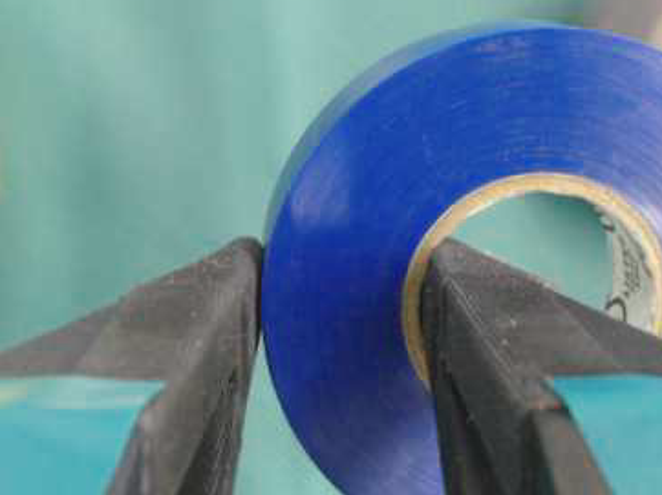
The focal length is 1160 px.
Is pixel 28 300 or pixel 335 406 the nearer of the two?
pixel 335 406

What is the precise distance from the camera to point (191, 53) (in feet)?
0.856

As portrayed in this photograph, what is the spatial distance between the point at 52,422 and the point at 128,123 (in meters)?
0.178

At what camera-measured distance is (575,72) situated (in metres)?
0.135

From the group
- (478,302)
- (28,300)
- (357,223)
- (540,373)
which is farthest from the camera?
(28,300)

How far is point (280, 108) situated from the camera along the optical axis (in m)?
0.263

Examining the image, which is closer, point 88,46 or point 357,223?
point 357,223

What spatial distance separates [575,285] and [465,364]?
0.165 metres

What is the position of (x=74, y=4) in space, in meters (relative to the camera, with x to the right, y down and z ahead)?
(-0.057, -0.054, 0.257)

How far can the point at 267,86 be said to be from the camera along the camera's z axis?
0.263 metres

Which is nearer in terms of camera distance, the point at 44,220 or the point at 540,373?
the point at 540,373

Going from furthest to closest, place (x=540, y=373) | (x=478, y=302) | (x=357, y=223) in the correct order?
(x=357, y=223)
(x=478, y=302)
(x=540, y=373)

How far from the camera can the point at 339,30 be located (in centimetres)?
26.7

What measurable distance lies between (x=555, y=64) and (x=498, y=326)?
4.2 cm

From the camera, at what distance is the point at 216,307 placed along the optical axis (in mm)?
118

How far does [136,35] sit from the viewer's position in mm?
259

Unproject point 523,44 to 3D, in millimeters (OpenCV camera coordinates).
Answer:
(22, -23, 133)

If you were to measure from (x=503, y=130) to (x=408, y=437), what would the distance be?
0.040 meters

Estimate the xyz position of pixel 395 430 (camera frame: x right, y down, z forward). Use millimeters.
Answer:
(8, 23, 144)

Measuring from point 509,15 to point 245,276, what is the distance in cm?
16.4

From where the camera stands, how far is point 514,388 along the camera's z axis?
91 millimetres

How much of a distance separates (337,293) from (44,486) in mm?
66

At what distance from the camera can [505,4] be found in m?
0.275
